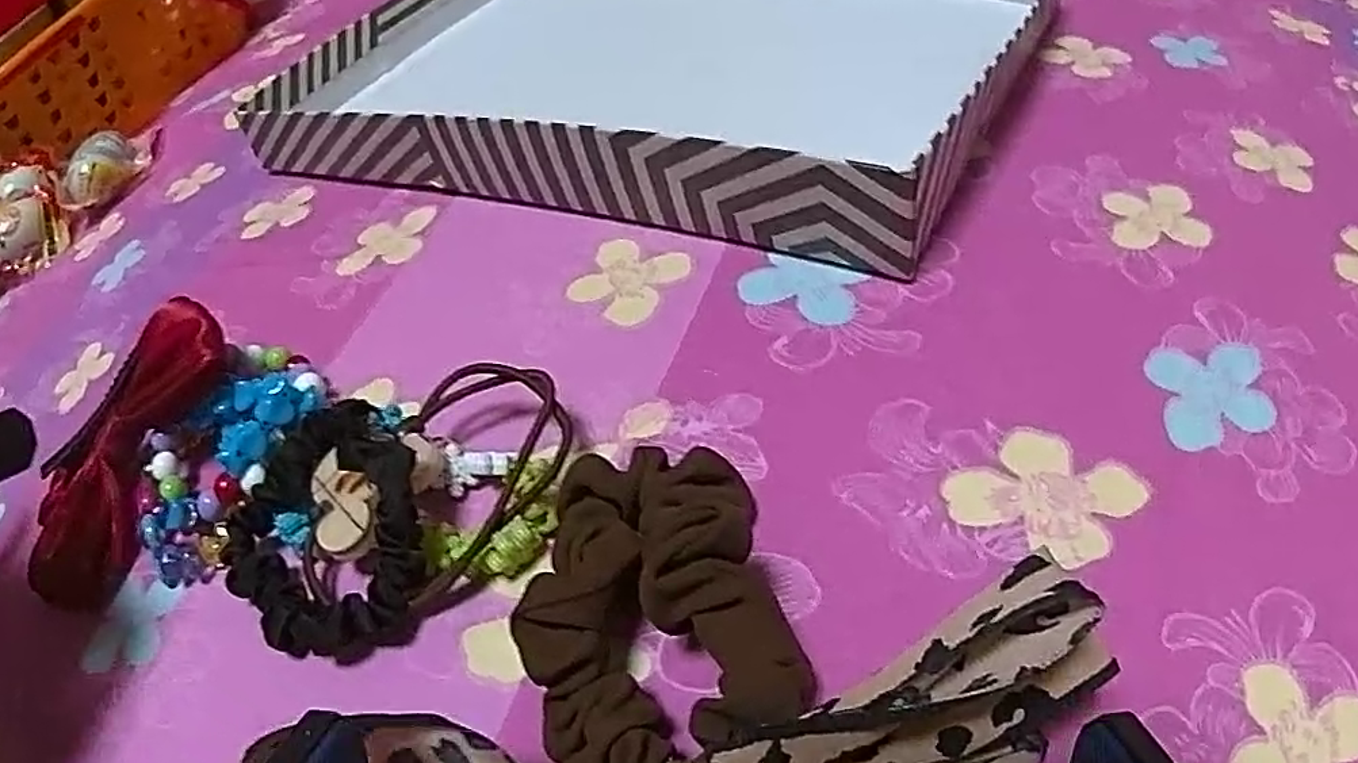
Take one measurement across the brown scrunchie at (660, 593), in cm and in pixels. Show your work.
Physical span ≈ 4.9 cm
Edges: (517, 650), (761, 564)
Span in the image = √((761 - 517)² + (650 - 564)²) = 259 px
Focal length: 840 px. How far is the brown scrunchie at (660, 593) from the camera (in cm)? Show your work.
Distance from the camera = focal length · physical span / span in the image = 840 · 4.9 / 259 = 15.9 cm
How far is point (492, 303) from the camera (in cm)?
25.1
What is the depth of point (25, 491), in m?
0.251
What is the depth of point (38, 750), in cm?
17.8
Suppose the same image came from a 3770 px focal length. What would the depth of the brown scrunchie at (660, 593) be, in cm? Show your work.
Distance from the camera = focal length · physical span / span in the image = 3770 · 4.9 / 259 = 71.3 cm
